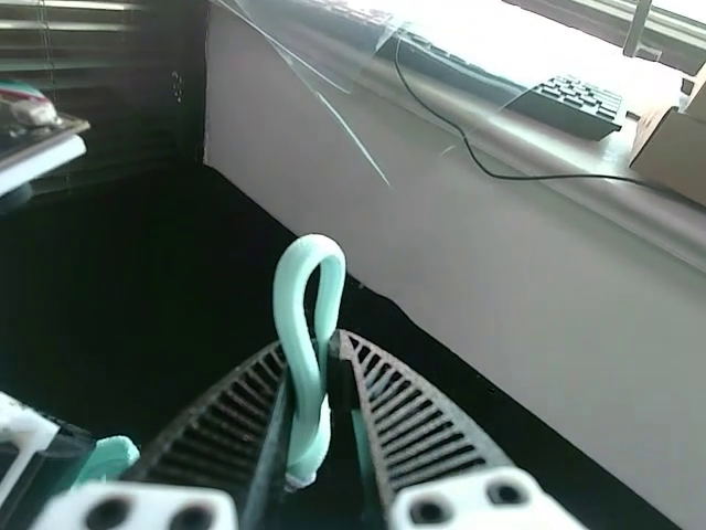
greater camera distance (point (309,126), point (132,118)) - Point (132,118).
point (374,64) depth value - 17 inches.
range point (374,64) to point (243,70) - 8 inches.
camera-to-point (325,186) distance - 21 inches.
